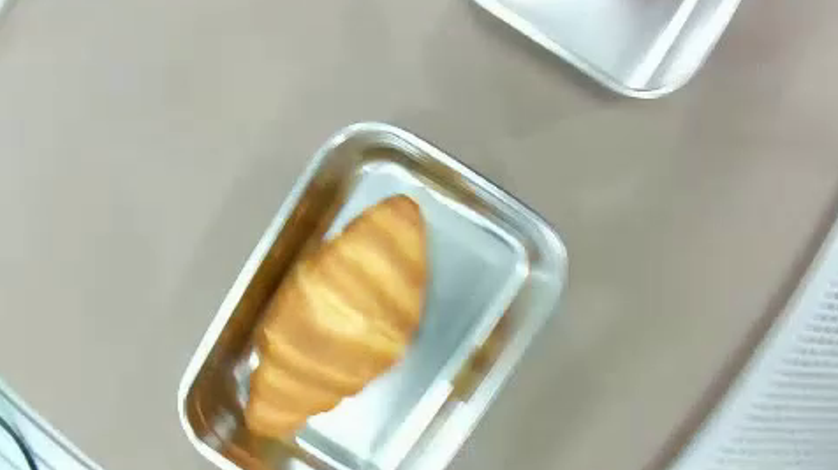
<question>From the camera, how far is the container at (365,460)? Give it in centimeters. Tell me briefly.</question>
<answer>The container at (365,460) appears at a camera distance of 35.0 centimeters.</answer>
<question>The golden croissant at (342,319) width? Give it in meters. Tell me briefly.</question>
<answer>The true width of the golden croissant at (342,319) is 0.065 meters.</answer>
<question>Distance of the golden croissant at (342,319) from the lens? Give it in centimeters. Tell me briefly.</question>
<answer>Looking through the camera, the golden croissant at (342,319) is about 29.9 centimeters away.</answer>
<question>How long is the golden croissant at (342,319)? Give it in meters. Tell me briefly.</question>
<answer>The object referred to as the golden croissant at (342,319) is roughly 0.114 meters long.</answer>
